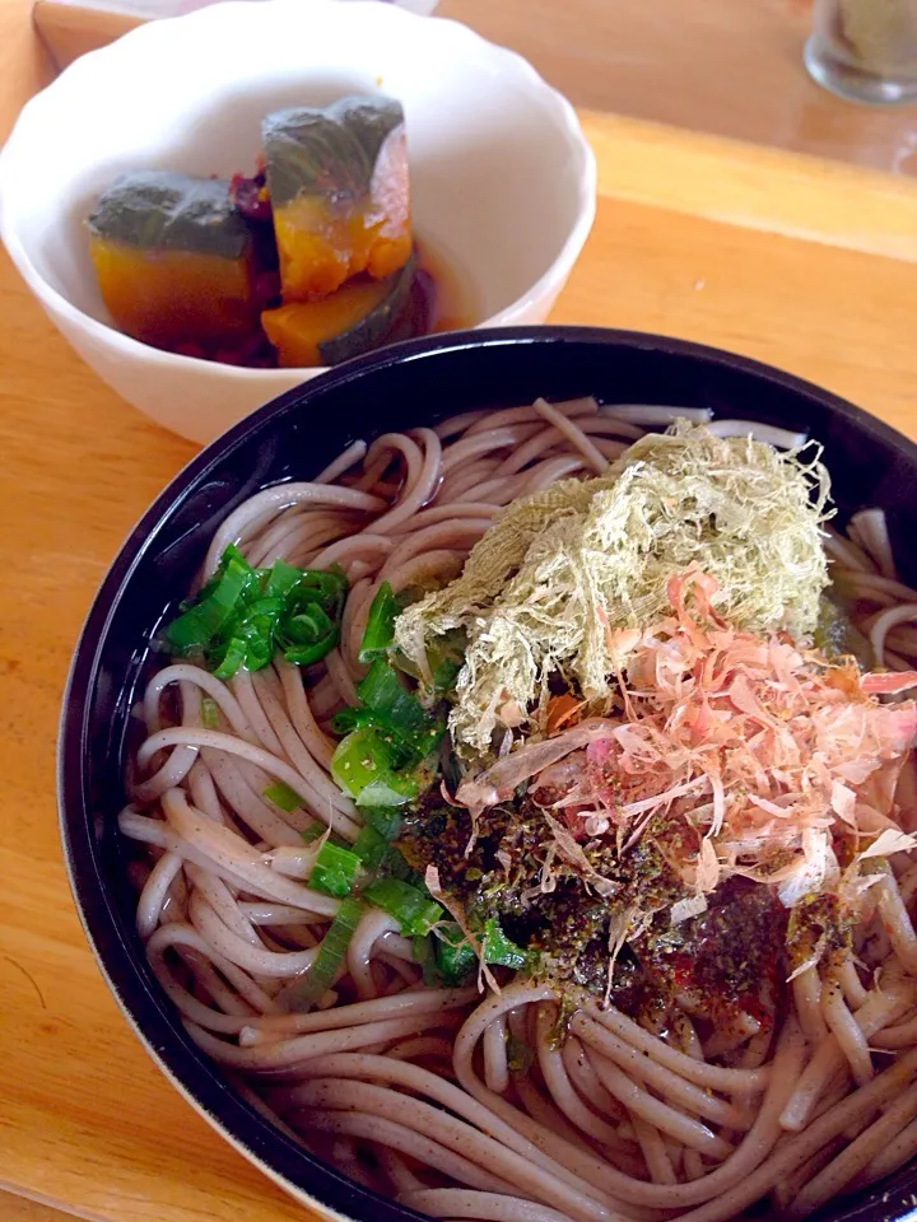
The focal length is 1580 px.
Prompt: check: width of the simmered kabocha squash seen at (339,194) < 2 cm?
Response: no

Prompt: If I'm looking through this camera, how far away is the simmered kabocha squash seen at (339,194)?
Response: 34.3 cm

